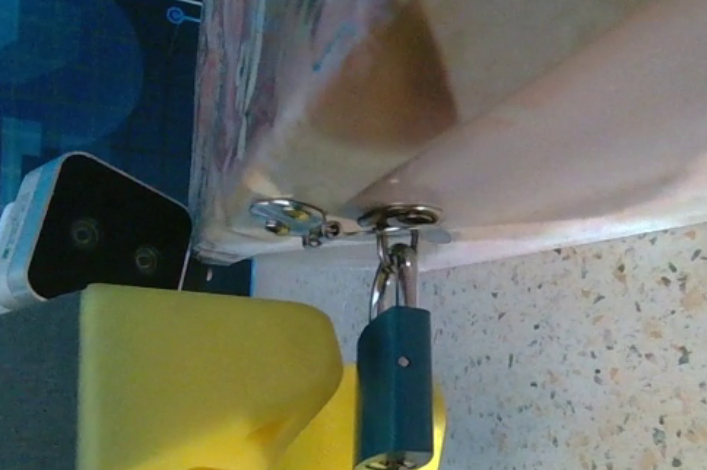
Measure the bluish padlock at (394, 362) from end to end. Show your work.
True size ≈ 3.8 cm
Edge pixels: (394, 245), (394, 466)
Size in pixels = 466 - 245 = 221 px
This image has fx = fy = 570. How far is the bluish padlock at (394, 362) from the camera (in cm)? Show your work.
Depth = focal length × true size / size in pixels = 570 × 3.8 / 221 = 9.8 cm
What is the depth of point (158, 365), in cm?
7.9
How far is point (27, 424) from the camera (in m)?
0.08
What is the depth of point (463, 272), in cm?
19.5
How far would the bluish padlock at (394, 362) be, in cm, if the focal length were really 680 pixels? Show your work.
Depth = focal length × true size / size in pixels = 680 × 3.8 / 221 = 11.7 cm
